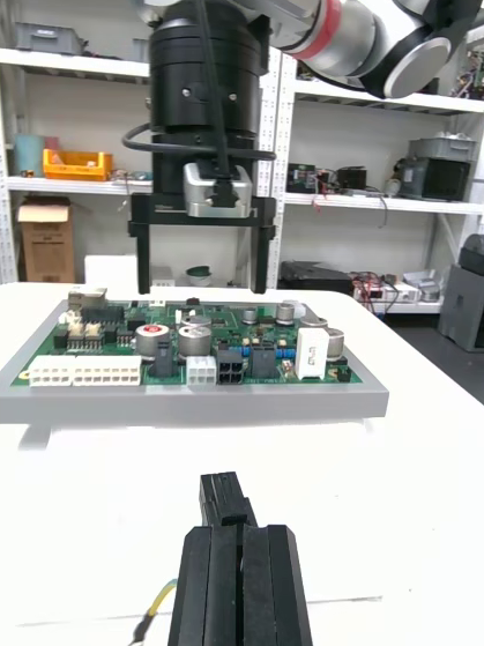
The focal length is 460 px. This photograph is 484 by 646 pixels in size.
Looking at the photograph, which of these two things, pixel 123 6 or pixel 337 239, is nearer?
pixel 123 6

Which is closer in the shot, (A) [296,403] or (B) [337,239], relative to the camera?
(A) [296,403]

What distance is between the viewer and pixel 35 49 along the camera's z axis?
224.3 cm

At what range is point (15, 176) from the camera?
241.3 cm

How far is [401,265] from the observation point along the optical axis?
10.390 ft

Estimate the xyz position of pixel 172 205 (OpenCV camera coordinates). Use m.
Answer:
(-0.052, -0.088, 0.341)

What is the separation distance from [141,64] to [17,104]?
777 millimetres

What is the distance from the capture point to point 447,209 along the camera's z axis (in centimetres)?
272.9

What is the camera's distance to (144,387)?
0.22 metres

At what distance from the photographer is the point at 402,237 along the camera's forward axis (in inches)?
122.15

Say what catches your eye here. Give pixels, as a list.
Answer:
- small black plug [223, 499]

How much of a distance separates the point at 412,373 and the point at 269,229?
37.8 cm

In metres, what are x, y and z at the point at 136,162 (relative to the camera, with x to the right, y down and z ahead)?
(-0.642, -0.983, 2.805)

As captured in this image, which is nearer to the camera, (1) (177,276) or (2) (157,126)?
(2) (157,126)

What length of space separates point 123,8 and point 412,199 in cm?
197.6

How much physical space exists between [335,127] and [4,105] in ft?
6.15

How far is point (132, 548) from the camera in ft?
0.89

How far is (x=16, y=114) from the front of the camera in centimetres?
255.0
